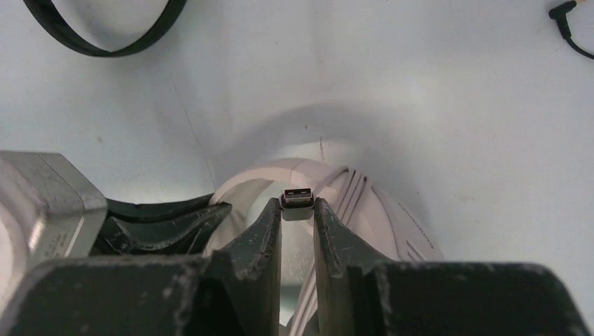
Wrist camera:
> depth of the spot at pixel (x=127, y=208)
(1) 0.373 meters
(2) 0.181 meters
2
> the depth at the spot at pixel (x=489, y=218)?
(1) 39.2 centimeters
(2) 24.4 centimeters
2
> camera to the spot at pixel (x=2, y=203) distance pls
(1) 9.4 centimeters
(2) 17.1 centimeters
1
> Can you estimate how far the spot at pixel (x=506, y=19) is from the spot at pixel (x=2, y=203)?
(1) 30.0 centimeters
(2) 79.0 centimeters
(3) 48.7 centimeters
1
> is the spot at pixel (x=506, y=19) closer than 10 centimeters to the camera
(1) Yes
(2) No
2
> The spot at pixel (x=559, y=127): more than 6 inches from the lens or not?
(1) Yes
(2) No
1
